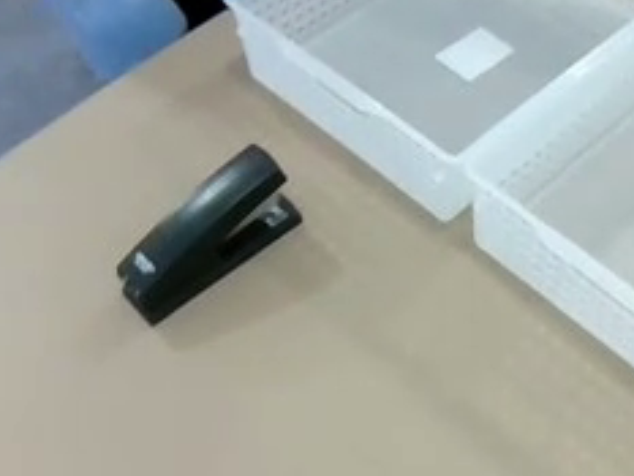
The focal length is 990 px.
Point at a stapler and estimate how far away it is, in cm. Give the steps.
Location: (210, 232)
Edge pixels: (122, 291), (285, 177)
Apparent size = √((285 − 122)² + (291 − 177)²) = 199 px
Actual size ≈ 11.7 cm
Depth = focal length × actual size ÷ apparent size = 990 × 11.7 ÷ 199 = 58.2 cm
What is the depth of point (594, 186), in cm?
65.2
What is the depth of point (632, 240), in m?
0.63
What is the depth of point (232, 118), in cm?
66.6
